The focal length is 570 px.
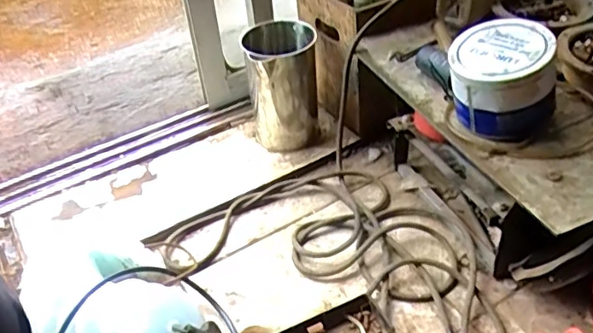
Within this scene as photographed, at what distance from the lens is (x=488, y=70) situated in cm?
68.8

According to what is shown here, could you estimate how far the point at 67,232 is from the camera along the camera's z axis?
37.08 inches

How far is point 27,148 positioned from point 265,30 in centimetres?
51.5

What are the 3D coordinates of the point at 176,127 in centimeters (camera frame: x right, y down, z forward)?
(-23.7, -7.7, 112.9)

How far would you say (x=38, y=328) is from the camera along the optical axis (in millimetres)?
749

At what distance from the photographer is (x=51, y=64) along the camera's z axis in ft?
4.022

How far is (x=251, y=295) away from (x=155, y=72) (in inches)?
23.86

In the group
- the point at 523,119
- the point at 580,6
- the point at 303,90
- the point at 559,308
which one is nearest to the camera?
the point at 523,119

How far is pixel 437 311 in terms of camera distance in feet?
2.628

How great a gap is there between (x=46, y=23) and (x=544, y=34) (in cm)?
115.6

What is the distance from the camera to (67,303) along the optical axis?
0.735 meters

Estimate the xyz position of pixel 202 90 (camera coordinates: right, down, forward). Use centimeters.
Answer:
(-19.5, -15.8, 118.1)

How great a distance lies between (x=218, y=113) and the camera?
45.06 inches

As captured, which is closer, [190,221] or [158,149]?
[190,221]

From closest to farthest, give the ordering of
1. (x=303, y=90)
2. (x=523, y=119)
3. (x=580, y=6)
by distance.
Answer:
(x=523, y=119) → (x=580, y=6) → (x=303, y=90)

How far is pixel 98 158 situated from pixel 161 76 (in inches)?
10.02

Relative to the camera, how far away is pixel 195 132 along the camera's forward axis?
111.7cm

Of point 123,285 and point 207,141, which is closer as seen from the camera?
point 123,285

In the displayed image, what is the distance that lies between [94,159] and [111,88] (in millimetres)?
194

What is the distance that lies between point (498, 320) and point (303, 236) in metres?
0.313

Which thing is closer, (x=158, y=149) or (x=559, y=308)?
(x=559, y=308)

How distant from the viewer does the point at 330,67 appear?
3.532 ft

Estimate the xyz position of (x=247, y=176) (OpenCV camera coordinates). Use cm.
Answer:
(-8.7, 1.7, 101.8)
